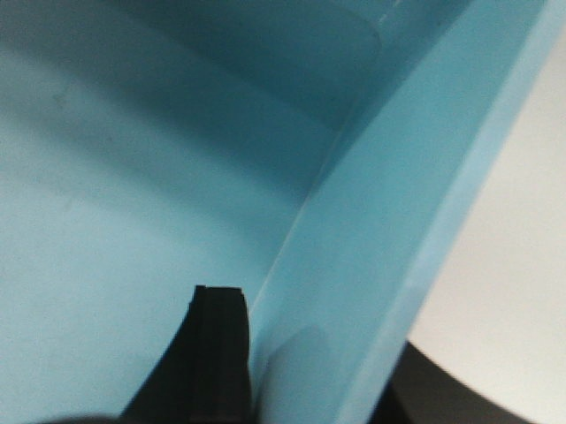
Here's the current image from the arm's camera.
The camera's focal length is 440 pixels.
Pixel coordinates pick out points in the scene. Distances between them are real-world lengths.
Distance from the spot at (522, 124) to the spot at (125, 67)? Tell me briefly.
Answer:
Roughly 18.1cm in a straight line.
Determine the distance from the blue box at (133, 177) to the spot at (188, 138). Tell me briefly. Write "n/a" for anything that's not in the picture.
Answer:
~2.7cm
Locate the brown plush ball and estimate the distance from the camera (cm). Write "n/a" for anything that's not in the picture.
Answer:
n/a
Depth check: which is nearer the camera, the spot at (309, 342) or the spot at (313, 273)? Tell me briefly.
Answer:
The spot at (309, 342) is closer.
